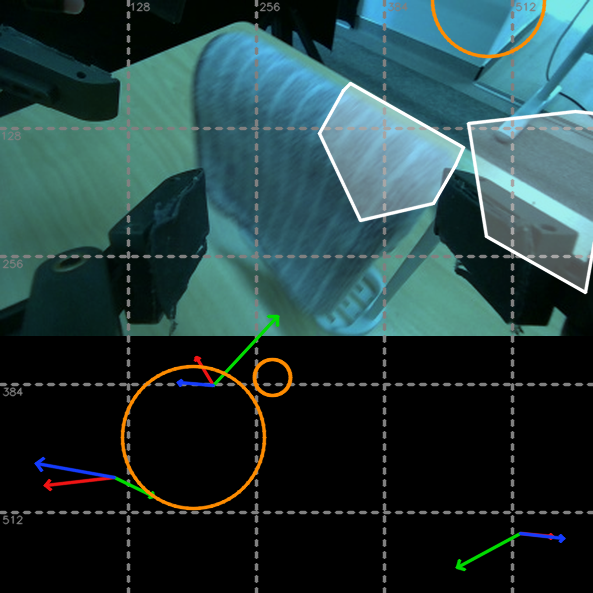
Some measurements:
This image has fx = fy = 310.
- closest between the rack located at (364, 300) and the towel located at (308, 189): the towel
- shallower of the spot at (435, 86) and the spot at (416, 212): the spot at (416, 212)
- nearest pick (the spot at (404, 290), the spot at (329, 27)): the spot at (404, 290)
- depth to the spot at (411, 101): 54.6 inches
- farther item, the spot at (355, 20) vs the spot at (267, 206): the spot at (355, 20)
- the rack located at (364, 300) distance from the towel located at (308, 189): 6.2 inches
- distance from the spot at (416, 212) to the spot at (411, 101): 54.7 inches
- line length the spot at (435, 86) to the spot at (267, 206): 58.8 inches
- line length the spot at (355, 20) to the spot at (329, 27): 19.3 inches
